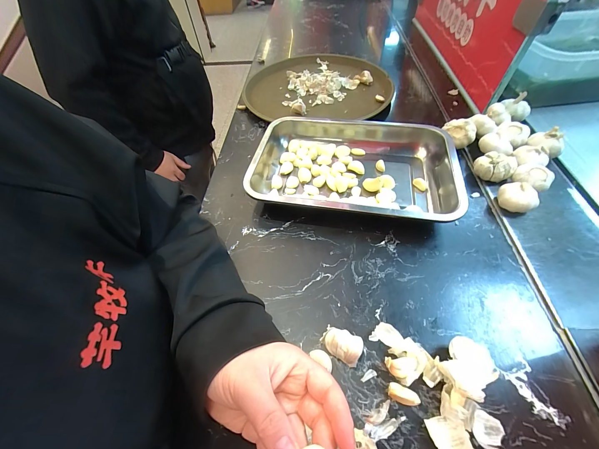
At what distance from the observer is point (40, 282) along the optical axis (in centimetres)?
14.0

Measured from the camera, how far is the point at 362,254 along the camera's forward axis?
357 millimetres

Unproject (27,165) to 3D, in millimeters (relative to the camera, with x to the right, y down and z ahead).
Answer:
(-160, -35, 151)

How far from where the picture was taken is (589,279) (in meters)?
0.306

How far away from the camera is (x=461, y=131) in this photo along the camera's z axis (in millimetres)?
431

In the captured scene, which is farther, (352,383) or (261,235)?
(261,235)

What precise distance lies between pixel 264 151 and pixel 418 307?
345mm

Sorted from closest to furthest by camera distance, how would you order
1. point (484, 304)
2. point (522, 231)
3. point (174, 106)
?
point (484, 304) → point (522, 231) → point (174, 106)

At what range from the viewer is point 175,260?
0.272 m

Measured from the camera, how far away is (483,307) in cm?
30.4

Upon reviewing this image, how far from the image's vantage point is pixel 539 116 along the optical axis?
1.544ft

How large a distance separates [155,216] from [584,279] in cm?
49.4

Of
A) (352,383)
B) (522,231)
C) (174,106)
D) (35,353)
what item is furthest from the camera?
(174,106)

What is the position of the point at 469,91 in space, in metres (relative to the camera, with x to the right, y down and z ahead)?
(0.342, -0.267, 0.516)

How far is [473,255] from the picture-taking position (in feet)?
1.127

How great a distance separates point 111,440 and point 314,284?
0.229m

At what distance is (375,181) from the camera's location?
0.406 metres

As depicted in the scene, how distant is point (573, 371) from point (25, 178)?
1.586 feet

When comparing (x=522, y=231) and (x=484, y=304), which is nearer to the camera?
(x=484, y=304)

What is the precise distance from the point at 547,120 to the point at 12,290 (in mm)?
727

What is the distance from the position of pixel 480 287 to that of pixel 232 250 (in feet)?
1.071

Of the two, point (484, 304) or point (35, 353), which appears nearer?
point (35, 353)

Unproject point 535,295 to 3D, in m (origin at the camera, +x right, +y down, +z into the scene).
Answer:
(0.280, 0.084, 0.305)
